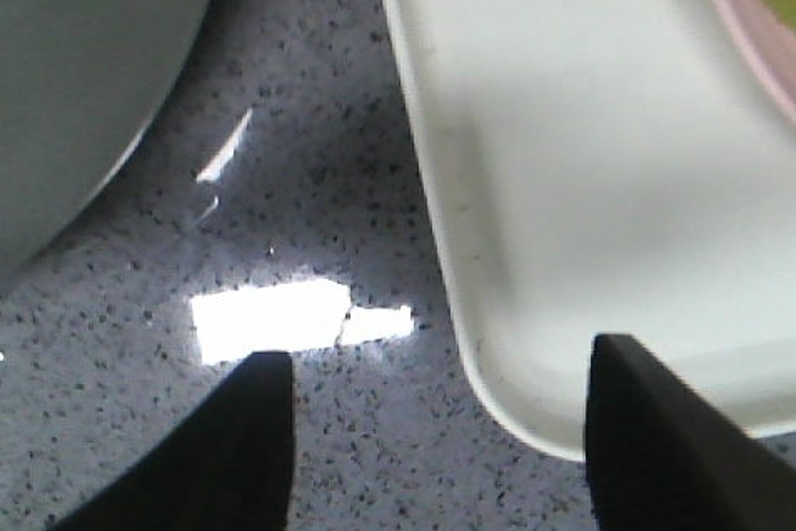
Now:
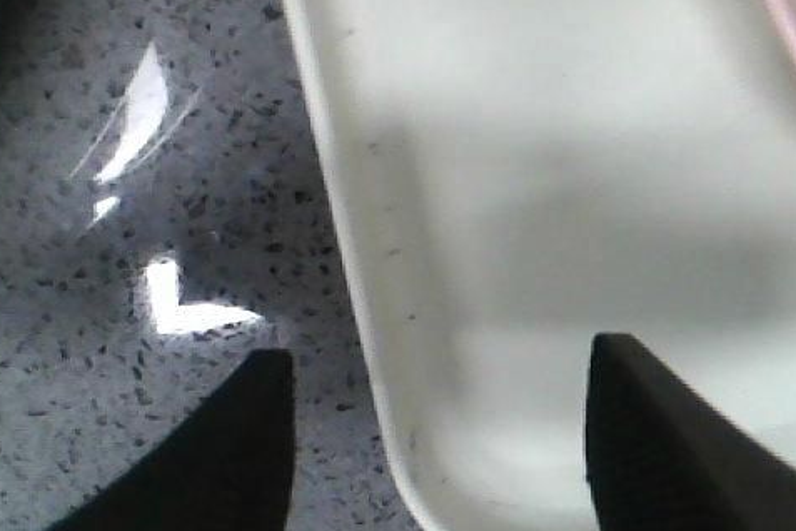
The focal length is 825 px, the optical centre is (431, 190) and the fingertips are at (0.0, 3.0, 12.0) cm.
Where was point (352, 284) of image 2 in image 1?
[436, 229]
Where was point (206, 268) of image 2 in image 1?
[323, 221]
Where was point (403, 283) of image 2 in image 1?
[469, 231]
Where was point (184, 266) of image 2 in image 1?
[308, 219]
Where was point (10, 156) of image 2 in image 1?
[186, 138]
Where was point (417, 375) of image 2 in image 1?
[481, 299]
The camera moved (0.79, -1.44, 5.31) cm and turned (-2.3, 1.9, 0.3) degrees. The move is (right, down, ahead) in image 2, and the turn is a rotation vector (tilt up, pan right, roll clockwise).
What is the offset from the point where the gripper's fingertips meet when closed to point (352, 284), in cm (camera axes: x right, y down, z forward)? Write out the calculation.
Match in image 1: (436, 229)
Lens distortion: small
Without the rotation = (436, 229) rotated by (2.3, -1.9, -0.3) degrees = (409, 196)
Disparity in y = 196 - 284 = -88 px
Pixels from centre = 196 - 190 = 6 px
Depth = (focal length * move down - pixels from centre * move ahead) / disparity = (825 * (-1.44) - 6 * 5.31) / (-88) = (-1188 - 31.86) / (-88) = -1219.86 / (-88) = 13.9 cm
Right of the camera = (x - centre x) * depth / focal length = (352 - 431) * 13.9 / 825 = -1.3 cm
Down from the camera = (y - centre y) * depth / focal length = (284 - 190) * 13.9 / 825 = 1.6 cm
From the fingertips = (right, down, depth) - fingertips = (-1.3, 1.6, 13.9) - (0.0, 3.0, 12.0) = (-1.3, -1.4, 1.9) cm
Is that point where the fingertips would close? no
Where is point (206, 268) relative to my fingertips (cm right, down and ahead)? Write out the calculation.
Match in image 1: (323, 221)
Lens distortion: small
Without the rotation = (323, 221) rotated by (2.3, -1.9, -0.3) degrees = (295, 189)
Disparity in x = 295 - 206 = 89 px
Pixels from centre = 295 - 431 = -136 px
Depth = (focal length * move right - pixels from centre * move ahead) / disparity = (825 * 0.79 - (-136) * 5.31) / 89 = (651.75 - (-722.16)) / 89 = 1373.91 / 89 = 15.4 cm
Right of the camera = (x - centre x) * depth / focal length = (206 - 431) * 15.4 / 825 = -4.2 cm
Down from the camera = (y - centre y) * depth / focal length = (268 - 190) * 15.4 / 825 = 1.5 cm
From the fingertips = (right, down, depth) - fingertips = (-4.2, 1.5, 15.4) - (0.0, 3.0, 12.0) = (-4.2, -1.5, 3.4) cm
Is that point where the fingertips would close? no
